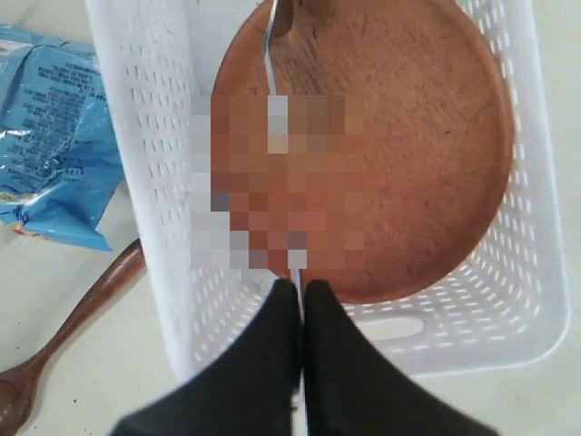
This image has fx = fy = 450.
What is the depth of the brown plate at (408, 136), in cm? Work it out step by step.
Physical span ≈ 14.3 cm
Edge pixels: (211, 152), (512, 152)
Span in the image = 512 - 211 = 301 px
Distance = focal length · physical span / span in the image = 450 · 14.3 / 301 = 21.4 cm
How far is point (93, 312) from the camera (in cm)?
27.1
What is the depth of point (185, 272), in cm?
19.4
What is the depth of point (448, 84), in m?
0.181
